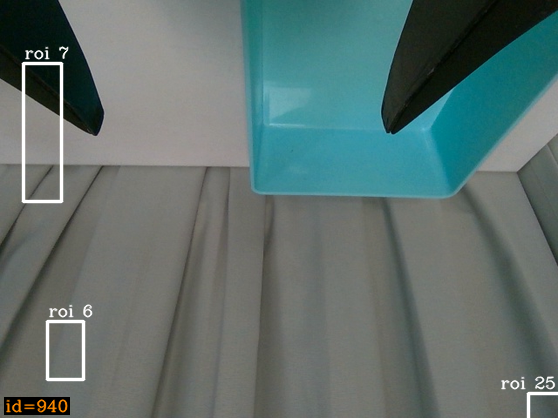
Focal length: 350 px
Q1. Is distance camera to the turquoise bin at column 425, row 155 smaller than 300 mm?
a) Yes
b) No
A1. b

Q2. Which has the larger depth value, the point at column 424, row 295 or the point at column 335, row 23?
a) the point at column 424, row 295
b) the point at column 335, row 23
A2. a

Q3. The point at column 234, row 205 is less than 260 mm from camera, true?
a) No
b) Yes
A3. a

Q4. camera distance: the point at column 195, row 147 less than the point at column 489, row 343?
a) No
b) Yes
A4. a

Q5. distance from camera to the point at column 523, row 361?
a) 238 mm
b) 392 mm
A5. b

